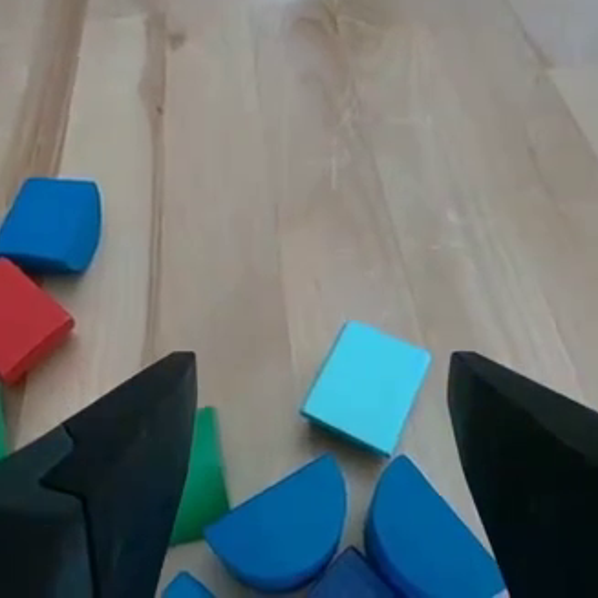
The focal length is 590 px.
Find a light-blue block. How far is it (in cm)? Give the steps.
Location: (359, 403)
Endpoints: (322, 367), (411, 405)
Span in the image = sqrt((411 - 322)^2 + (405 - 367)^2) = 97 px
Physical span: about 2.9 cm
Distance = focal length * physical span / span in the image = 590 * 2.9 / 97 = 17.6 cm
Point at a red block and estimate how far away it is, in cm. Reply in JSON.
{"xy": [4, 317], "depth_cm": 20.0}
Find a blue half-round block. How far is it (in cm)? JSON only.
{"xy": [273, 540], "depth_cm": 14.7}
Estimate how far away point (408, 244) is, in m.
0.233
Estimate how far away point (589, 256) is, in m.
0.224
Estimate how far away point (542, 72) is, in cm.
28.8
